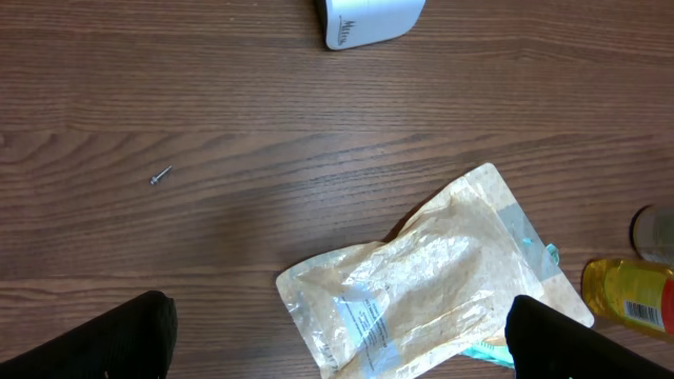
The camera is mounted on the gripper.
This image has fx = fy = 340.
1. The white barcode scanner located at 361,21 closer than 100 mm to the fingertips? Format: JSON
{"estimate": false}
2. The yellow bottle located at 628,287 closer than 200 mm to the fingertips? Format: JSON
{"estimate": false}
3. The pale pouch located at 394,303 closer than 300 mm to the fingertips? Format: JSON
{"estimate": true}
